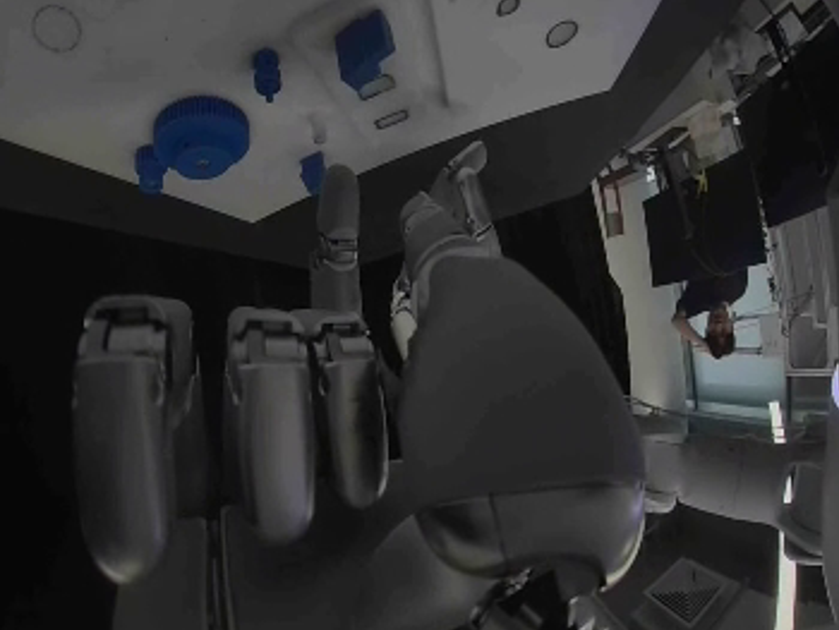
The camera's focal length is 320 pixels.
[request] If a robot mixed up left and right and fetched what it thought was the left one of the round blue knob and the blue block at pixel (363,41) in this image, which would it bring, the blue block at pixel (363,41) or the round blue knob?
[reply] the blue block
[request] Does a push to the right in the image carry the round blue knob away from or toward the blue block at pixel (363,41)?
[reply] toward
